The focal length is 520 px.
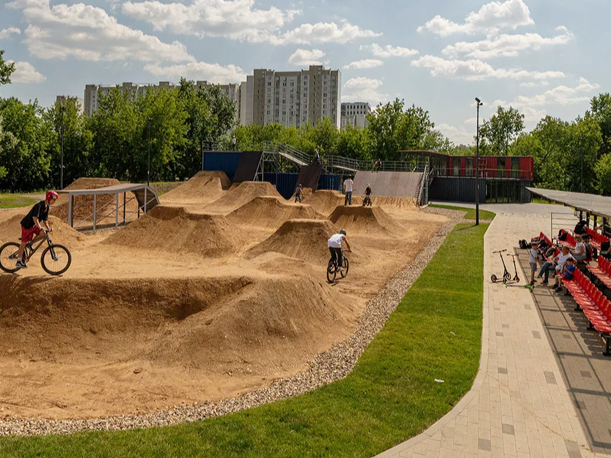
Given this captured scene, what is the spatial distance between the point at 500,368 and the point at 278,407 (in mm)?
5183

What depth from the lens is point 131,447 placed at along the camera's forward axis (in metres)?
7.38

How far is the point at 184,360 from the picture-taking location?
37.2 feet

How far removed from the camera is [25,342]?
11.9 metres

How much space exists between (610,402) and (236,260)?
15201 millimetres

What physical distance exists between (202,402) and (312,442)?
262cm

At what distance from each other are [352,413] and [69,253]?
908 cm

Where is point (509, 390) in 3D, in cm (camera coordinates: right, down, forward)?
(382, 306, 1035)

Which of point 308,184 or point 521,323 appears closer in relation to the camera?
point 521,323

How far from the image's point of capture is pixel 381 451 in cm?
779

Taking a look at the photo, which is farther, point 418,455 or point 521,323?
point 521,323

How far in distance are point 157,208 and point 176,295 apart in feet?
48.4

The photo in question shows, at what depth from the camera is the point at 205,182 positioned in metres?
59.5

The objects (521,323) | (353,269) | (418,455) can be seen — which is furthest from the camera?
(353,269)

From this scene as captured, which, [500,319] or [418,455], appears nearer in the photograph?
[418,455]

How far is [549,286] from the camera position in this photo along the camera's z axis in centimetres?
1991

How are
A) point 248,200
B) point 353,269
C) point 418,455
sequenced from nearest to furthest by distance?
point 418,455 → point 353,269 → point 248,200

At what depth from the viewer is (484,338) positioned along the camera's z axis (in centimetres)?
1354

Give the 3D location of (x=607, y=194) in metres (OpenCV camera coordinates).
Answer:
(39.31, -4.46, 72.98)

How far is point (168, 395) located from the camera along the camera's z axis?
386 inches

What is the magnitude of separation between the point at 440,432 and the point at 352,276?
12685mm

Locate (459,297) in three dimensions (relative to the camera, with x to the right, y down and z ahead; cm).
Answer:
(490, 220, 1743)

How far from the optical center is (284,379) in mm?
10673
